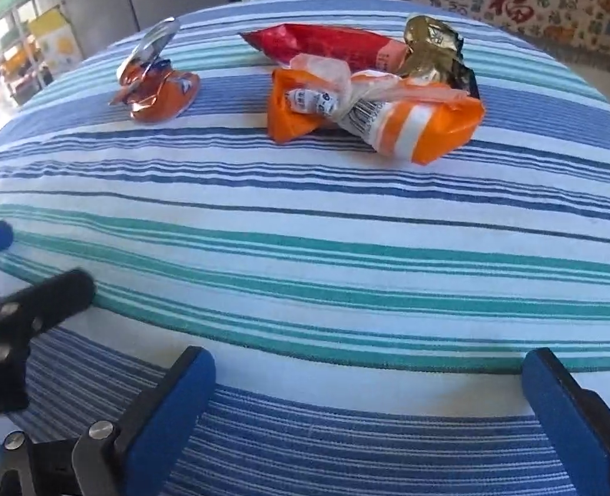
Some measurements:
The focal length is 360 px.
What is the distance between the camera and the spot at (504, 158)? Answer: 161 mm
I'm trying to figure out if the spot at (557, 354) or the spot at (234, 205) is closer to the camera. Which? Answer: the spot at (557, 354)
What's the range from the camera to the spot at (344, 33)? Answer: 208 mm
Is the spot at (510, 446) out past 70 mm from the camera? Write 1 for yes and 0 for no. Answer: 1
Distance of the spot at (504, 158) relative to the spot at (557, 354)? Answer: 105 mm
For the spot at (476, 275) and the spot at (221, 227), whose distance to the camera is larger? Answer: the spot at (221, 227)
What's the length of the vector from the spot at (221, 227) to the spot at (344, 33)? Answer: 153 mm
